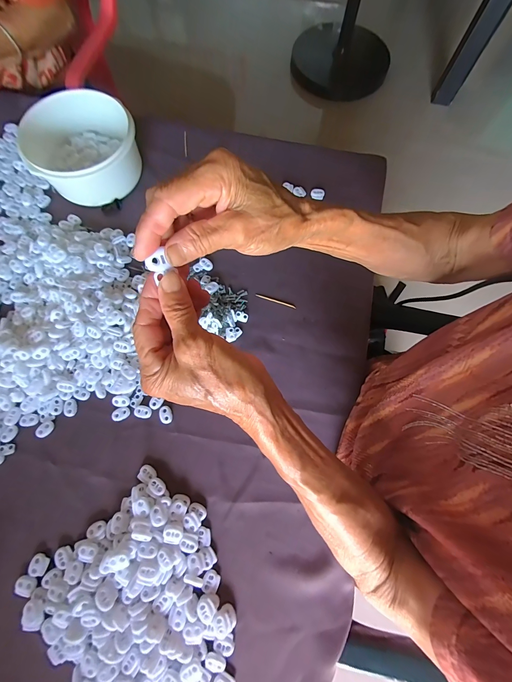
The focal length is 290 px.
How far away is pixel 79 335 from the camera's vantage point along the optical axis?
0.389m

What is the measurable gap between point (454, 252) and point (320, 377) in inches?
8.28

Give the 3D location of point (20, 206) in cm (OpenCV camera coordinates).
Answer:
(-37.0, -21.2, 45.9)

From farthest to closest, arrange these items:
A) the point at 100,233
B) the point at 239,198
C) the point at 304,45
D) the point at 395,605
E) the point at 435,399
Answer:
the point at 304,45, the point at 100,233, the point at 435,399, the point at 395,605, the point at 239,198

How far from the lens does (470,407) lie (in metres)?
0.248

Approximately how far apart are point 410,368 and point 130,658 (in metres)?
0.432

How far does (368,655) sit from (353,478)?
0.813ft

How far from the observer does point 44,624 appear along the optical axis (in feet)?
1.026

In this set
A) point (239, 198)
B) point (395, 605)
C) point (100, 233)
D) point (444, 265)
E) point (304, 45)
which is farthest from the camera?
point (304, 45)

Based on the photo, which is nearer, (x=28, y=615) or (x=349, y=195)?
(x=28, y=615)

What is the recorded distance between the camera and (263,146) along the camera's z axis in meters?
0.503

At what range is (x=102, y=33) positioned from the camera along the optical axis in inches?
24.36

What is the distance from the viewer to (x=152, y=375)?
7.62 inches

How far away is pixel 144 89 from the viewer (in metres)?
1.826

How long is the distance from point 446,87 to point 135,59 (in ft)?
5.427

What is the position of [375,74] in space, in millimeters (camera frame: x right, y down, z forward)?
(492, -1095, 1195)

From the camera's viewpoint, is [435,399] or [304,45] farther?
[304,45]

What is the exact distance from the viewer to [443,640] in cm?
17.7

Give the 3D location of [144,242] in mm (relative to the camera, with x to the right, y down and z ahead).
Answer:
(-69, -61, 181)

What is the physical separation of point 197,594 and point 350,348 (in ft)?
1.147

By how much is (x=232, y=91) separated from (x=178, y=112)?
39.9cm

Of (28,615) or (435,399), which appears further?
(28,615)

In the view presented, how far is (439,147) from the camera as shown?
110.4 centimetres
